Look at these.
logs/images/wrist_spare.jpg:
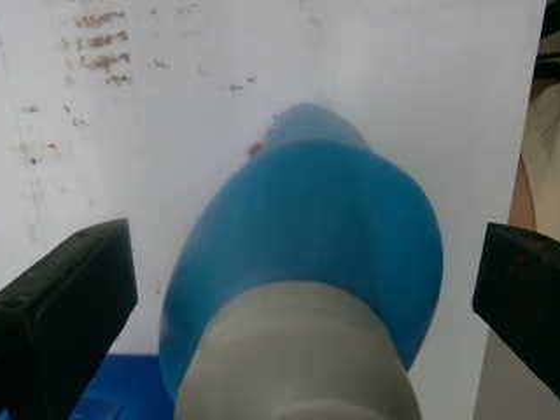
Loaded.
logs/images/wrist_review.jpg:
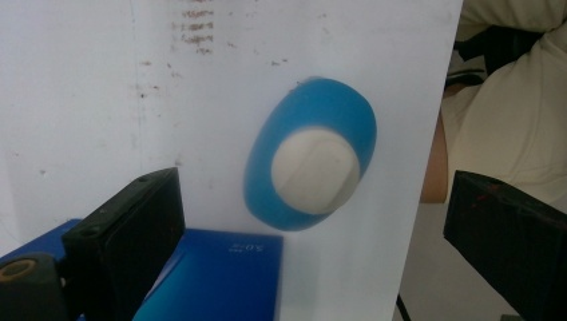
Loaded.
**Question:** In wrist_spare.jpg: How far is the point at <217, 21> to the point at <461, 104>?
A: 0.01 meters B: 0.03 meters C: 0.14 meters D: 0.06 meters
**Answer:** C: 0.14 meters

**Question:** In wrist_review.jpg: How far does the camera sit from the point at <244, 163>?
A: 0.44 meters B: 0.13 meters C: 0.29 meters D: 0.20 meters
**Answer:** C: 0.29 meters

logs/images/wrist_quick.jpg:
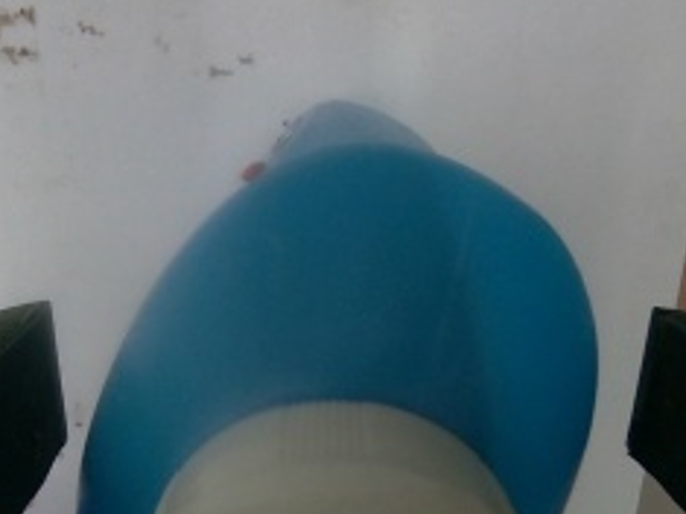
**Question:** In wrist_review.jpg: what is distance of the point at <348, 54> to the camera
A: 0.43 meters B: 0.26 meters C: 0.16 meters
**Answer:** B: 0.26 meters

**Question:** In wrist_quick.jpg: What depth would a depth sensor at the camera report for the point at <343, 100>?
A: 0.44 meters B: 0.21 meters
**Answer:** B: 0.21 meters

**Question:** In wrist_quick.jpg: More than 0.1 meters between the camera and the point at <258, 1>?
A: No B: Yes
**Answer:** B: Yes

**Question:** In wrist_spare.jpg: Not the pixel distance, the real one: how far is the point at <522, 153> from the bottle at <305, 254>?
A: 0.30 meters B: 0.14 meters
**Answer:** A: 0.30 meters

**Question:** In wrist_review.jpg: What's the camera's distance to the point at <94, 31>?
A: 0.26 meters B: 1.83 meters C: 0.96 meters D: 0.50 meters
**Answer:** A: 0.26 meters

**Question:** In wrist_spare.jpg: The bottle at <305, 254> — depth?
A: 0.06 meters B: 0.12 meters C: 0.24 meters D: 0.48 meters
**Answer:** A: 0.06 meters

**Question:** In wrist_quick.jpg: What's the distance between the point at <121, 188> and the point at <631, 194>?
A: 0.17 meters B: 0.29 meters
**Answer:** A: 0.17 meters

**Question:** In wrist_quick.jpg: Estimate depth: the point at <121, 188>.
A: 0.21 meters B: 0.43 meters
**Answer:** A: 0.21 meters

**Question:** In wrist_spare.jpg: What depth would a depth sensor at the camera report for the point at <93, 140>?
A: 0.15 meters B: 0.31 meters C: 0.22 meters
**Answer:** C: 0.22 meters

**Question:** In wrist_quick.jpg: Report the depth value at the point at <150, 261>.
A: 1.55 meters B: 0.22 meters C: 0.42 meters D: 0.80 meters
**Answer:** B: 0.22 meters

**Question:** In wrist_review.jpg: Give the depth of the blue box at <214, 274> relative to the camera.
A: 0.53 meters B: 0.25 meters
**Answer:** B: 0.25 meters

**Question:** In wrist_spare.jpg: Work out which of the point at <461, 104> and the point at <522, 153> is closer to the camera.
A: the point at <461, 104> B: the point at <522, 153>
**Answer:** A: the point at <461, 104>

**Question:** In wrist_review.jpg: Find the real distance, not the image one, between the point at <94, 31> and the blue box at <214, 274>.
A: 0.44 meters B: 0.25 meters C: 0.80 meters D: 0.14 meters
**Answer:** B: 0.25 meters

